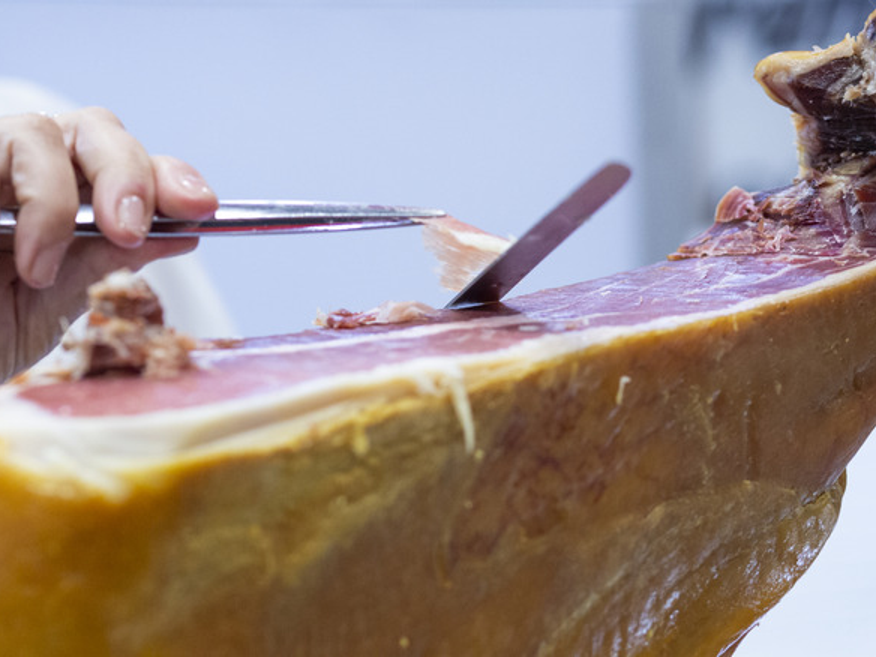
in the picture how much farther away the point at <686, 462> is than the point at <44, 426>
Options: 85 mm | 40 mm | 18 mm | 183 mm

183 mm

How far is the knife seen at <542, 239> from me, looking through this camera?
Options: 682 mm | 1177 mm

682 mm

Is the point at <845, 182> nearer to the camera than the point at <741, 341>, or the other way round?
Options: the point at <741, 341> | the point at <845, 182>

the point at <741, 341>

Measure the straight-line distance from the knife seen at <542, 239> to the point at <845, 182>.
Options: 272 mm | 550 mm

272 mm

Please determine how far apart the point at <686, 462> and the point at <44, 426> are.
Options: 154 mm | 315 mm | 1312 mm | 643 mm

315 mm

